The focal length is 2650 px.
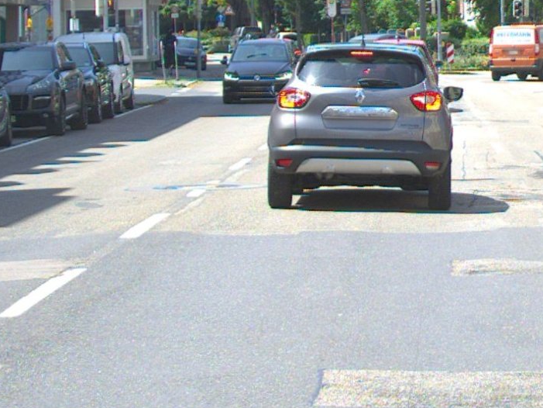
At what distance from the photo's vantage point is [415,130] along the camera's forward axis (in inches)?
953

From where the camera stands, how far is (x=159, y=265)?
18624 mm

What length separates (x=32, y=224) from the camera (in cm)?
2342

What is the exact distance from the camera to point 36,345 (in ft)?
44.7

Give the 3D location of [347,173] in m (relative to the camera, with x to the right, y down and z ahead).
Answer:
(0.70, -0.28, 24.42)

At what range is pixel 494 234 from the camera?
2174 centimetres

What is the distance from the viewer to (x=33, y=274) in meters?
18.0

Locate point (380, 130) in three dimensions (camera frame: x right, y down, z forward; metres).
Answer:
(1.00, -0.66, 24.23)

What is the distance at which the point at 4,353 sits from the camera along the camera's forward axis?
1340 cm

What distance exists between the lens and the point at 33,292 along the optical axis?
1677 cm

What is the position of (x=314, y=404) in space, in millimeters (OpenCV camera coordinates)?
(188, 859, 11519)

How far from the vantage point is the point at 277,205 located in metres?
25.2
